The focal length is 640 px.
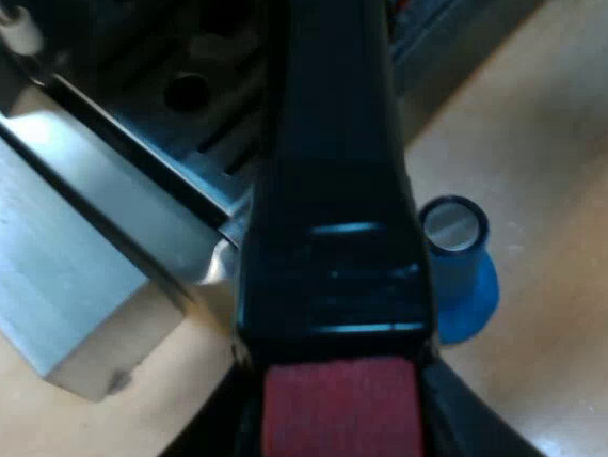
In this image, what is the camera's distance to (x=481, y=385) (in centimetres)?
26.2

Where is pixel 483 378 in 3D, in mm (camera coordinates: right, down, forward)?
(73, 61, 263)

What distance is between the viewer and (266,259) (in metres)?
0.084

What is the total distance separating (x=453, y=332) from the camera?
0.261 metres

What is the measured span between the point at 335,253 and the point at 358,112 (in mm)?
27

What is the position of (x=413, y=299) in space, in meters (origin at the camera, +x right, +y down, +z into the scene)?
(0.014, 0.009, 0.083)

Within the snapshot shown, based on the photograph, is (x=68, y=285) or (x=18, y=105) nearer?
(x=68, y=285)

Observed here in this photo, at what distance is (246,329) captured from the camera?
0.263 ft

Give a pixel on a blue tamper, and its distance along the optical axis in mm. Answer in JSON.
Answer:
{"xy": [457, 265], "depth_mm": 222}

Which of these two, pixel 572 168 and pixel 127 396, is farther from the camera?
pixel 572 168

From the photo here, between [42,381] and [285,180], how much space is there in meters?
0.235

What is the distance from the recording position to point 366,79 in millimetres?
105

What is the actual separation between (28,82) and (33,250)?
3.07 inches

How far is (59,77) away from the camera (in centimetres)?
28.2

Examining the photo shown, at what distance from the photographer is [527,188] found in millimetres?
298

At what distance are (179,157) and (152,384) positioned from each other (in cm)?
9.9

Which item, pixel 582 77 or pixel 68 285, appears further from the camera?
pixel 582 77

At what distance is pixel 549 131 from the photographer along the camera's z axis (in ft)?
1.017
